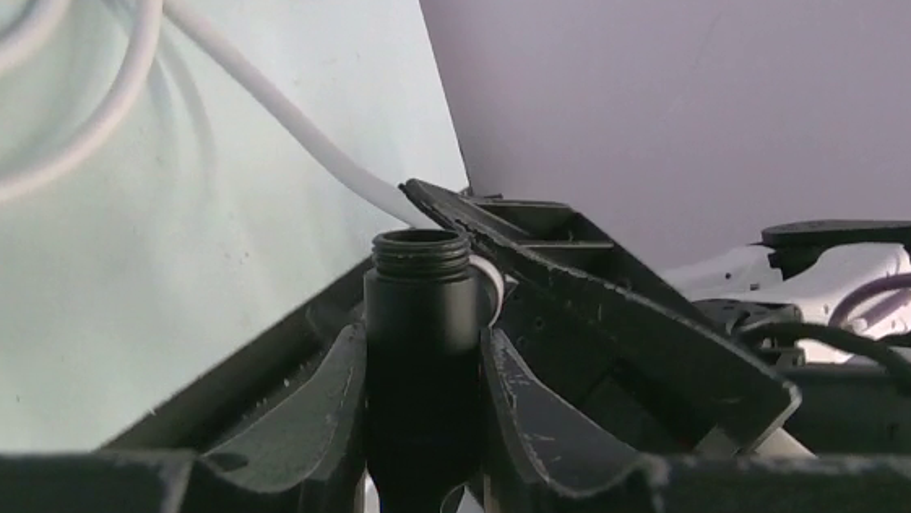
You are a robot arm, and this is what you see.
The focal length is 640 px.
- What does the black threaded fitting seen at x=408, y=255 measure lengthwise? [cm] No need to be exact.
- 2 cm
- What's the distance to the black threaded fitting seen at x=408, y=255 from the camera position?
(1) 26 cm (2) 13 cm
- (2)
